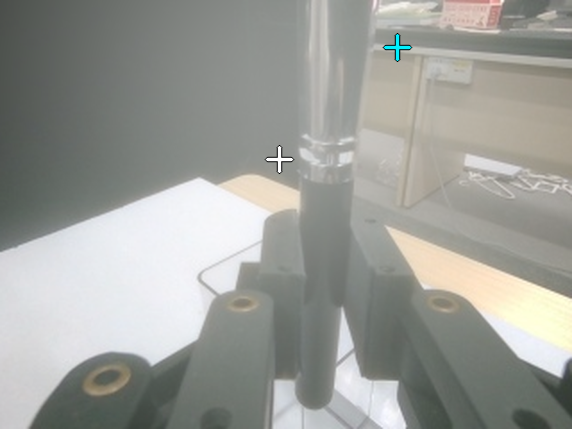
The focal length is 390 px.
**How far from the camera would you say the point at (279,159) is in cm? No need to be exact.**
142 centimetres.

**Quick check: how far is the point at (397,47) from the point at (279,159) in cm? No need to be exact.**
59 centimetres.

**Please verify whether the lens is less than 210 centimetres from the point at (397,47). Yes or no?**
Yes.

